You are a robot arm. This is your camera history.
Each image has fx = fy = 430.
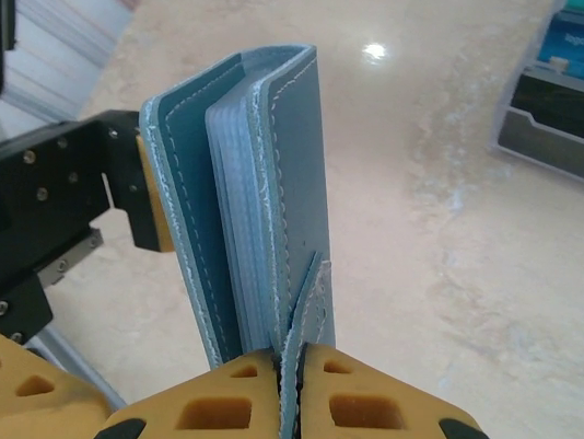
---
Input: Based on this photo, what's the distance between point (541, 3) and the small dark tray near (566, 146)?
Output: 141mm
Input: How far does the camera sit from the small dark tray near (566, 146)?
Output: 280mm
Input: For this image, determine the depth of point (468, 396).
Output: 293mm
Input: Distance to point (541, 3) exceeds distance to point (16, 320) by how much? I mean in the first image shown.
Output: 184mm
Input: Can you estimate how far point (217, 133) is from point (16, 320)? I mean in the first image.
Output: 132mm
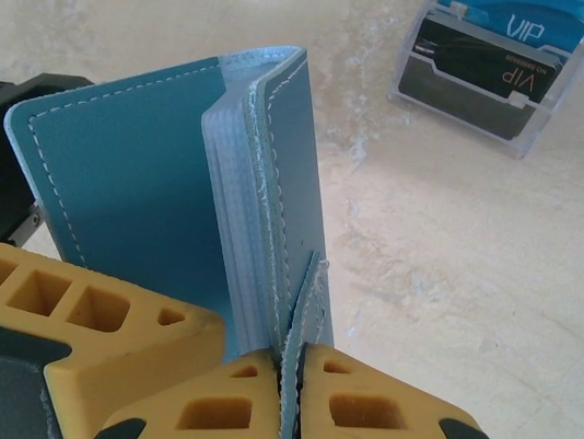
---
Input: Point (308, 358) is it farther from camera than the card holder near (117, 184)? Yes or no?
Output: no
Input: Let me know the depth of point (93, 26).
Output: 400mm
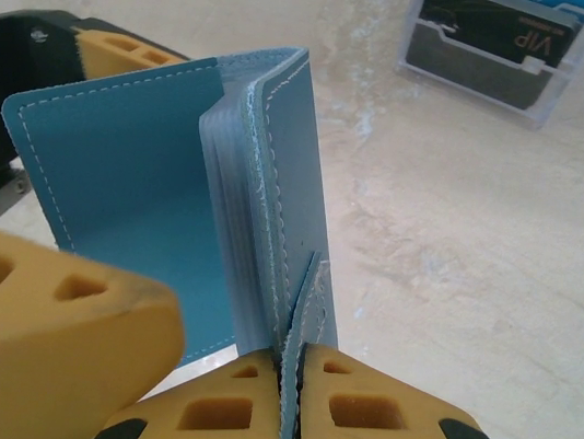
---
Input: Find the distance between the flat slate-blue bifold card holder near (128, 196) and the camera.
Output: 116mm
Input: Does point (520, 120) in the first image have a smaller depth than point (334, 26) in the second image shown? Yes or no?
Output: yes
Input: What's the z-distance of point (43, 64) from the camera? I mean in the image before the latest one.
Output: 409mm
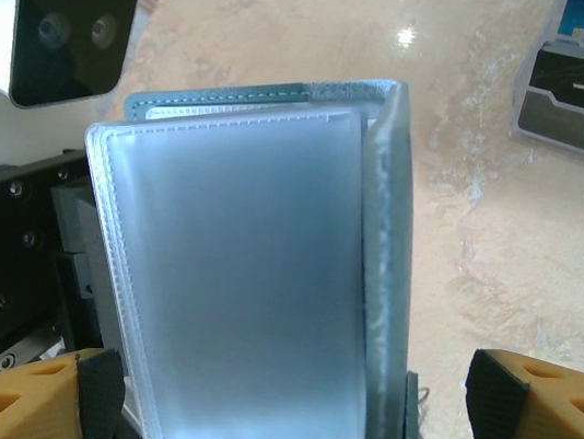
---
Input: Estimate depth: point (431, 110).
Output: 347mm
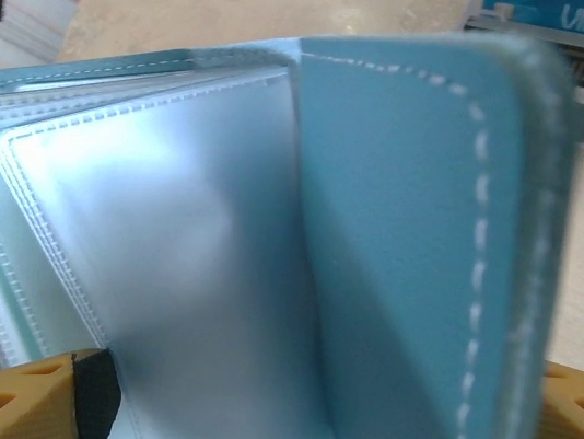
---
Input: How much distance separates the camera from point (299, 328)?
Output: 113mm
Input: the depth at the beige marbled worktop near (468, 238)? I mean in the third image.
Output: 286mm
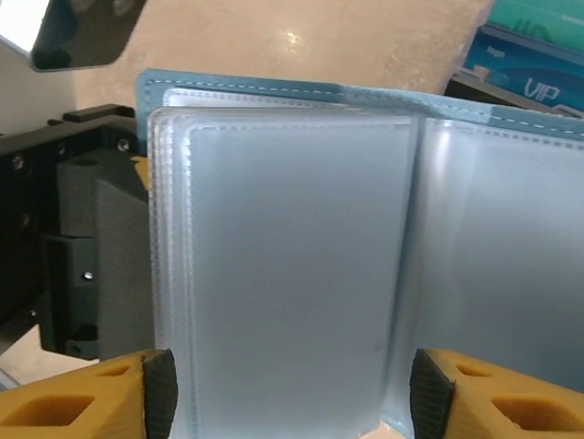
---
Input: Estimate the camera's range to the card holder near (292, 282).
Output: 107mm
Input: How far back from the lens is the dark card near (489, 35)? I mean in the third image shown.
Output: 256mm
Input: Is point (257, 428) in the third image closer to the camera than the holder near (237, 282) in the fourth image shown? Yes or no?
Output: yes
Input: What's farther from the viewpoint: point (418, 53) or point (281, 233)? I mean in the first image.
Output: point (418, 53)
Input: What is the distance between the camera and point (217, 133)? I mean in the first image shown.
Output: 77mm
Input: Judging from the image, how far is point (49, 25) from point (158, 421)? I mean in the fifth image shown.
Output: 707mm
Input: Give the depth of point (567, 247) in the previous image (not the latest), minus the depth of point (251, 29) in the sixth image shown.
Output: -186mm
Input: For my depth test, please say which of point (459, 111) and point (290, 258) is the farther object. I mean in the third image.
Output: point (459, 111)
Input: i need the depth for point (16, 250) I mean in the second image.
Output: 88mm
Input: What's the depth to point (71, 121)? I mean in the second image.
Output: 102mm
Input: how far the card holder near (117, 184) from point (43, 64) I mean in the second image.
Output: 383mm
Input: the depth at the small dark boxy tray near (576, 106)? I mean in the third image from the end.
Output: 256mm
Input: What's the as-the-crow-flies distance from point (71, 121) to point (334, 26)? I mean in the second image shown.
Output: 288mm
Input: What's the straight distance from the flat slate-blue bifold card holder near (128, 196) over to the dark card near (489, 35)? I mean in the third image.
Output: 239mm
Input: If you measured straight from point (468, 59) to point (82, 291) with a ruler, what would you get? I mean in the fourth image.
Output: 326mm
